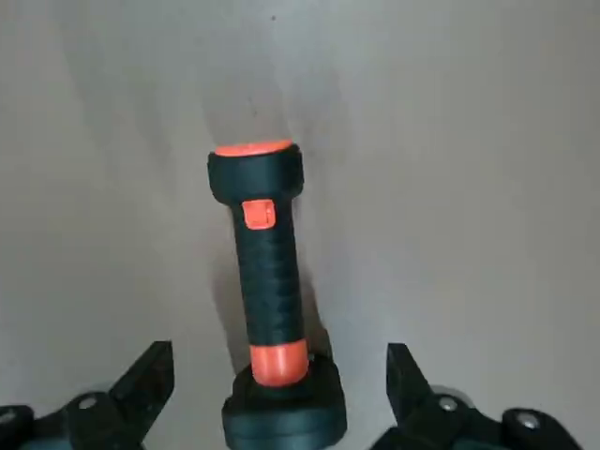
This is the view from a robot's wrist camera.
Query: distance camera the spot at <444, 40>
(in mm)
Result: 225
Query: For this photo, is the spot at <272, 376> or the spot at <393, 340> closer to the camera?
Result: spot at <272, 376>
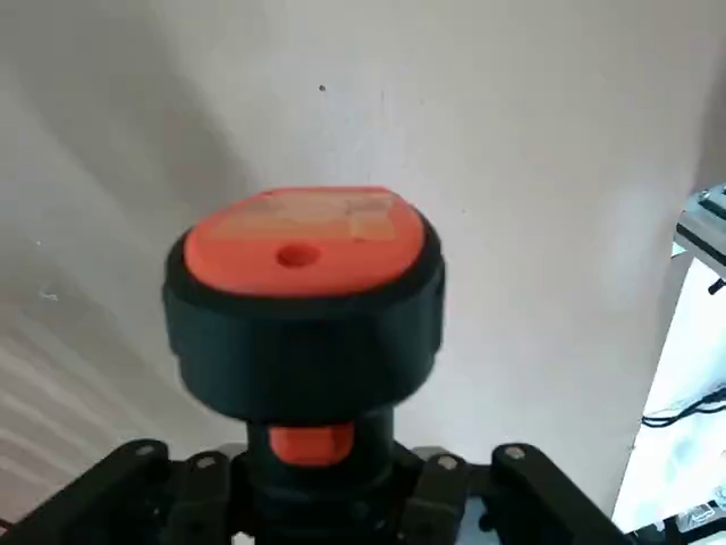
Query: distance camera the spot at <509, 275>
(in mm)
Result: 379
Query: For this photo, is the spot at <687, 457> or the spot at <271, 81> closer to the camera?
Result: spot at <271, 81>
